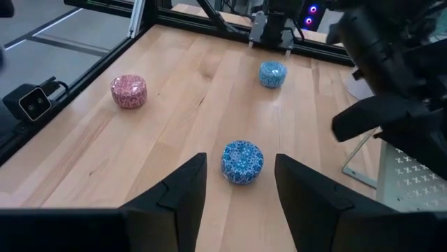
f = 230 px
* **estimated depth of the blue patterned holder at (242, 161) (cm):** 33
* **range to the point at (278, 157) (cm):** 10
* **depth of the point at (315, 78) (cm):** 57
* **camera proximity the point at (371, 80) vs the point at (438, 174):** point at (438, 174)
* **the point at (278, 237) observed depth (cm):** 30
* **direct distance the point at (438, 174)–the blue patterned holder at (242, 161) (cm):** 21
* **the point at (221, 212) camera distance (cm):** 31
